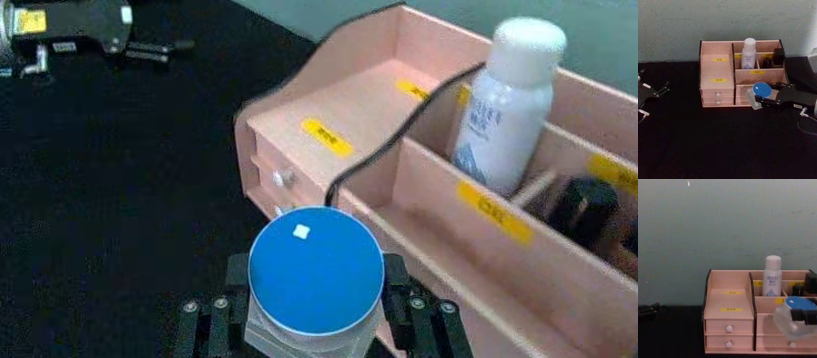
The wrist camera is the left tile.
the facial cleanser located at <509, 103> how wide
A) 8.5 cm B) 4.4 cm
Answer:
B
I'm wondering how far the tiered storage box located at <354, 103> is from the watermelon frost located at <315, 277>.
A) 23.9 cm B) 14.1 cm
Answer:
A
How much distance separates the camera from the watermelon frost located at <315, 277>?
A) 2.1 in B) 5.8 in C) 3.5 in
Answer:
B
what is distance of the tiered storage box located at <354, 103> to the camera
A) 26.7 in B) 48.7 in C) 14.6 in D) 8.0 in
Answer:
C
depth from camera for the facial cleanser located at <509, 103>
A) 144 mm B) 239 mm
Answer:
B
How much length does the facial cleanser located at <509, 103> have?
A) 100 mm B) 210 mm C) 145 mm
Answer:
A
